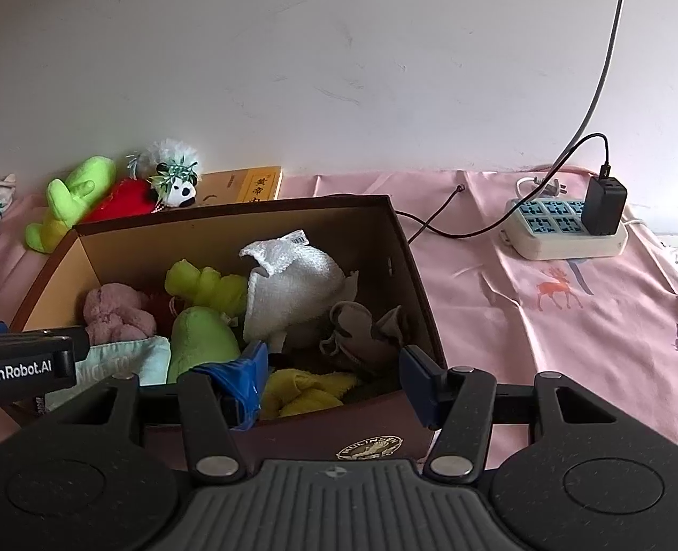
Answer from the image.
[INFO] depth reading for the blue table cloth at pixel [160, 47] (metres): not found
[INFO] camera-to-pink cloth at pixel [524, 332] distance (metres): 0.349
